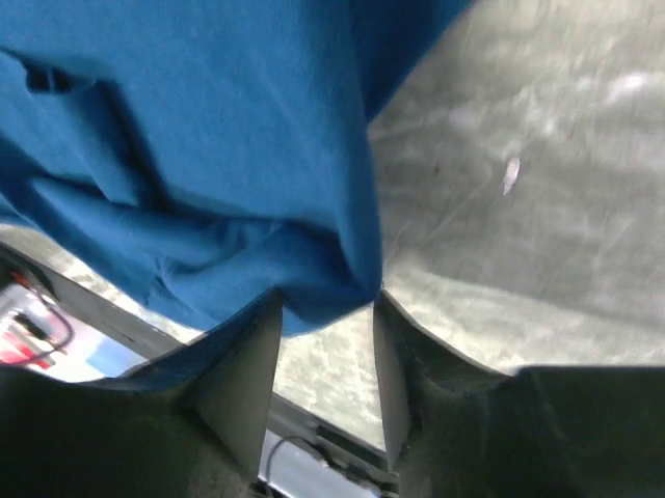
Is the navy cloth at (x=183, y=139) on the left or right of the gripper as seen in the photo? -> left
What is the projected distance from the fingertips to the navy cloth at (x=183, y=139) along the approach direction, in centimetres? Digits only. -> 5.5
